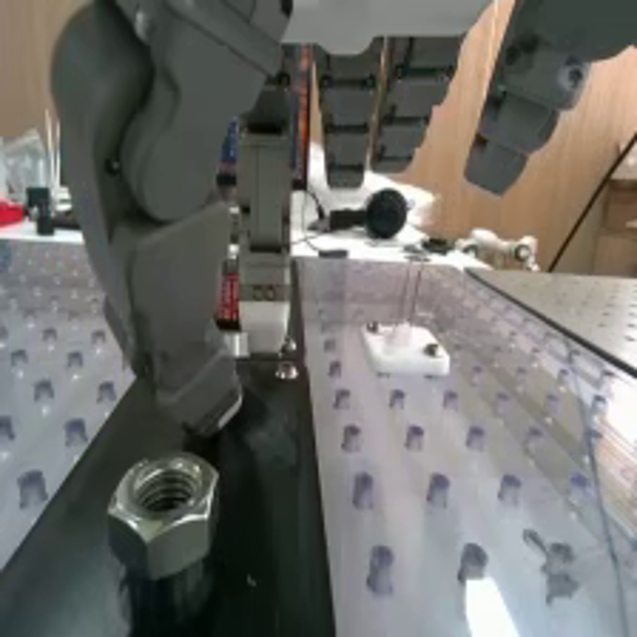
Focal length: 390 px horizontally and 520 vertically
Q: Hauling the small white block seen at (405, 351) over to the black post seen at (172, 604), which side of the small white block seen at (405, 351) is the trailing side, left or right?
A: right
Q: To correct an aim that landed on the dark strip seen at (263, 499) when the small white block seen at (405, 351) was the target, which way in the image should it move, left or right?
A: right
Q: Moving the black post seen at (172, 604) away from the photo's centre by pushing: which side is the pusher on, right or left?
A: right
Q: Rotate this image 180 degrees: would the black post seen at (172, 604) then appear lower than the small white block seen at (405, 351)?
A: no
